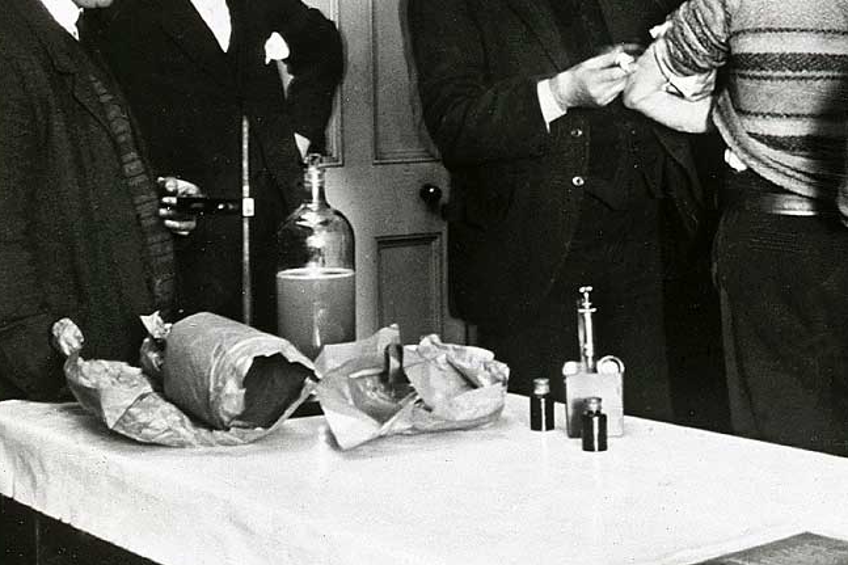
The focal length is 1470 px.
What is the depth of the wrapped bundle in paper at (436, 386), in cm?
216.0
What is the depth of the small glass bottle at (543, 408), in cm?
216.2
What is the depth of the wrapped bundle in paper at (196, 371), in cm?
210.5
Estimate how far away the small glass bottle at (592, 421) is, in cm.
203.3
